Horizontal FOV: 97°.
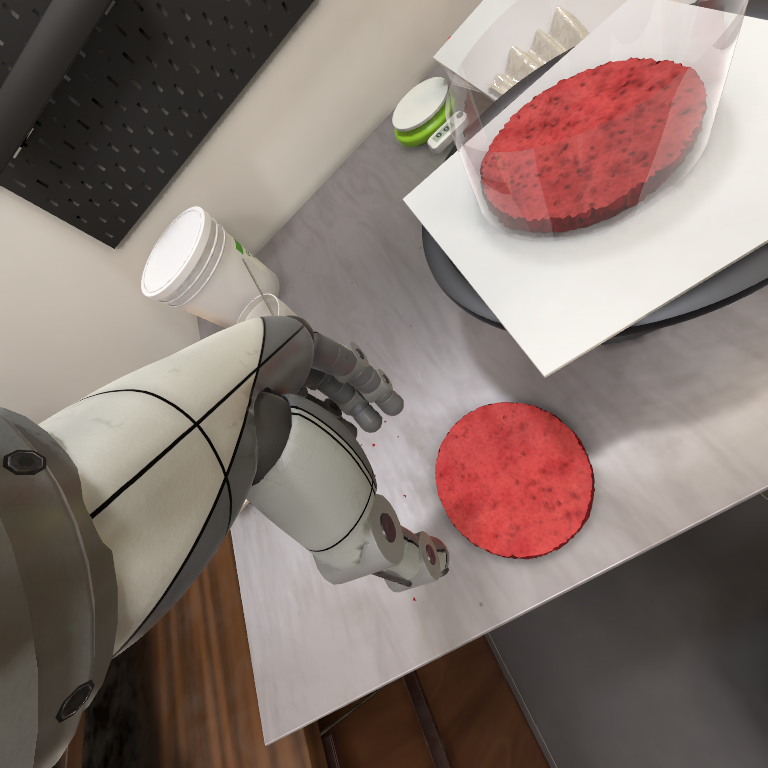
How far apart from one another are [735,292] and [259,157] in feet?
2.415

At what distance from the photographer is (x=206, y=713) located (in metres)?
0.522

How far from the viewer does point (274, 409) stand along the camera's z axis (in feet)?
0.277

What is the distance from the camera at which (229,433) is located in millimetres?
69

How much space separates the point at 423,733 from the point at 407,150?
1044mm

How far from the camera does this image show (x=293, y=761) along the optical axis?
43.1cm

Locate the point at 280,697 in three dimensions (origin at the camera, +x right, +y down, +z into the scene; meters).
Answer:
(-0.121, 0.365, 0.393)

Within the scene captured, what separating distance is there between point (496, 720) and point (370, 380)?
103.4cm

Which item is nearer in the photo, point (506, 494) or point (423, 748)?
point (506, 494)

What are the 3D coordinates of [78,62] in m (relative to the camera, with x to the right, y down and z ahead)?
(-0.424, -0.446, 0.468)

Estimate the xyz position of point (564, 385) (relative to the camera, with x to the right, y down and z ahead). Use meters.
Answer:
(0.184, 0.002, 0.344)

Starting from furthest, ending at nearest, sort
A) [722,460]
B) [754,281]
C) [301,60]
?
[301,60] → [722,460] → [754,281]

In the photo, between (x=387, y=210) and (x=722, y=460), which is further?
(x=387, y=210)

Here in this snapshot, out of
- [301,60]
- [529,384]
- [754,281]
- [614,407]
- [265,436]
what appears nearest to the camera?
[265,436]

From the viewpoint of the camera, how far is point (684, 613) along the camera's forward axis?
2.721ft

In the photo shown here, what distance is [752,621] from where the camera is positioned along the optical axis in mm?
771

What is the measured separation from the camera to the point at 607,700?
33.41 inches

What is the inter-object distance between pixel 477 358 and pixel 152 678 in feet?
2.602

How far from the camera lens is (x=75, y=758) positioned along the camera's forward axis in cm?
42.1

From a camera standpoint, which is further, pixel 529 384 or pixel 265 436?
pixel 529 384

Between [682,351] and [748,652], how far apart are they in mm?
958

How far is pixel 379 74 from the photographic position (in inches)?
24.65

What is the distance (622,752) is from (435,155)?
1.375 m
